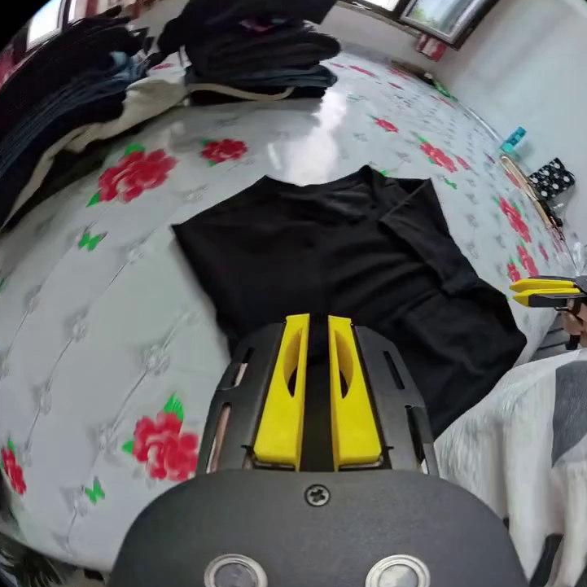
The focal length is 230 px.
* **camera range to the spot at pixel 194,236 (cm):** 28.9
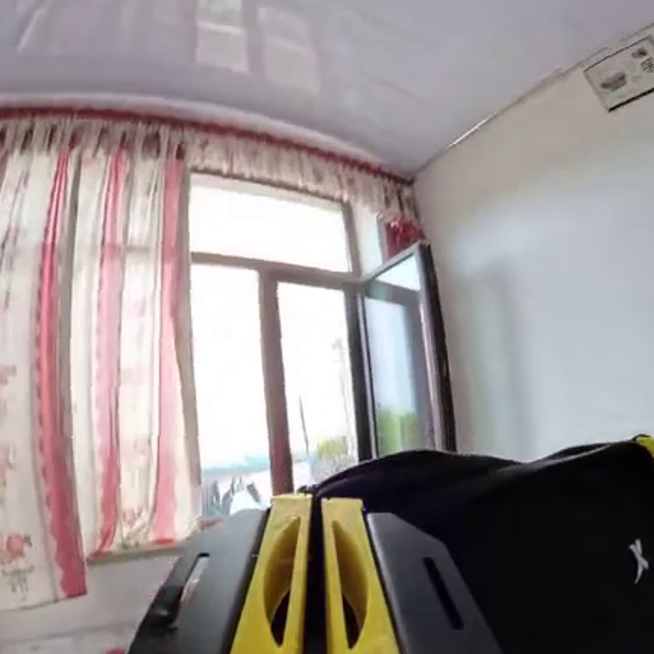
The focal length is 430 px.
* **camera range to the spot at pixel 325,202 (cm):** 327.8
